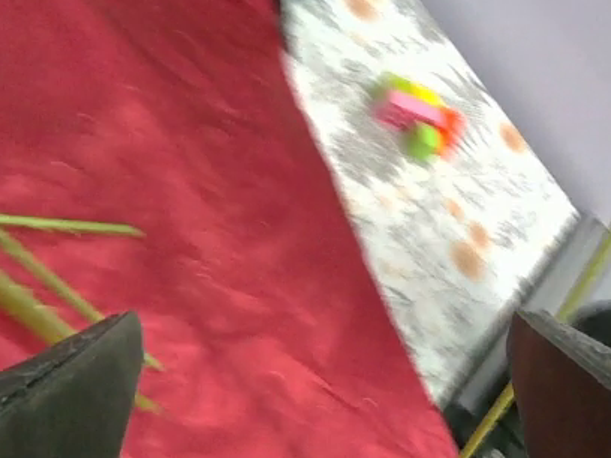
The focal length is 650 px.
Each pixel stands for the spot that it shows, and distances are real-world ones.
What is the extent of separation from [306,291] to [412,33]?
0.383m

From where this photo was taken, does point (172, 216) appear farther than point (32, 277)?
Yes

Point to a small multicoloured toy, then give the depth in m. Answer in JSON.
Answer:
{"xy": [417, 120], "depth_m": 0.638}

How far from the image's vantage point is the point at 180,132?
0.486m

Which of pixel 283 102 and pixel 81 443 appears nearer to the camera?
pixel 81 443

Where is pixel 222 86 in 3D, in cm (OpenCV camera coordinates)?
(-6.7, -11.5, 52.9)

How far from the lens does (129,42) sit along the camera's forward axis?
48.6 centimetres

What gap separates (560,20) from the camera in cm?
71.4

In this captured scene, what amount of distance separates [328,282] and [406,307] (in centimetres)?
8.4

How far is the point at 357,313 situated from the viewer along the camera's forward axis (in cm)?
51.5

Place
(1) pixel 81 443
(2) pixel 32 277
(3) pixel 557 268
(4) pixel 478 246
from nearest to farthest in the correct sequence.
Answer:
(1) pixel 81 443, (2) pixel 32 277, (4) pixel 478 246, (3) pixel 557 268

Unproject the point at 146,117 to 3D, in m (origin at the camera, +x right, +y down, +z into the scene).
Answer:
(-0.114, -0.080, 0.472)

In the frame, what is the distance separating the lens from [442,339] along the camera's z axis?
56.2 centimetres

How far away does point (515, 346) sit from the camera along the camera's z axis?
0.466ft

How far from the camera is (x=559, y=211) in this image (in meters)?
0.754

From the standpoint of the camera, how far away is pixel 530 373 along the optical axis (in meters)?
0.130

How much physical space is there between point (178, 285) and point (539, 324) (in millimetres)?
345
